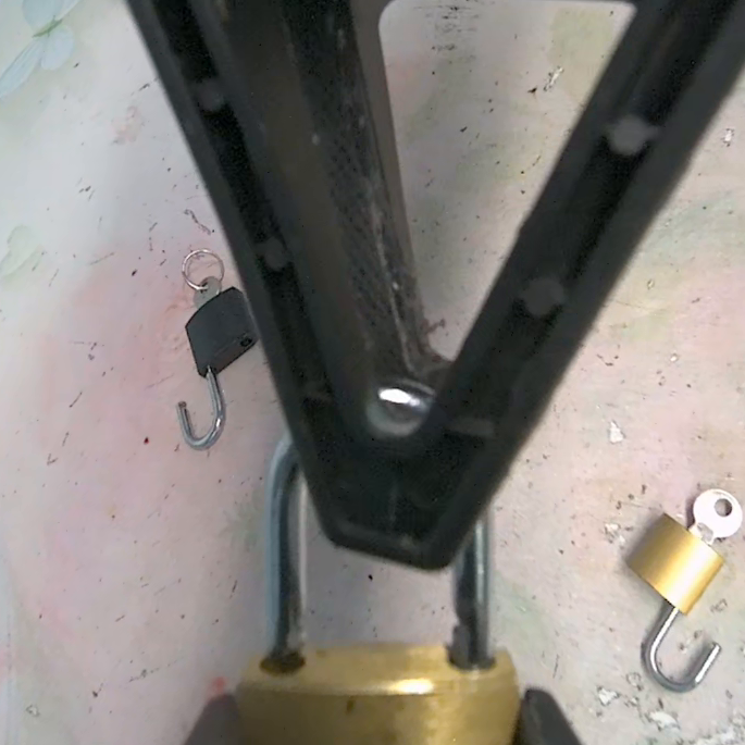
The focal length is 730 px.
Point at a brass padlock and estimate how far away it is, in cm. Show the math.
Position in the image: (377, 728)
Endpoints: (249, 667), (513, 667)
Size in pixels = 513 − 249 = 264 px
Real size ≈ 3.3 cm
Depth = focal length × real size ÷ size in pixels = 730 × 3.3 ÷ 264 = 9.1 cm
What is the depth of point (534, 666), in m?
0.24
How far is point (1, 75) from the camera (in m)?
0.56
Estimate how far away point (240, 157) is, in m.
0.07
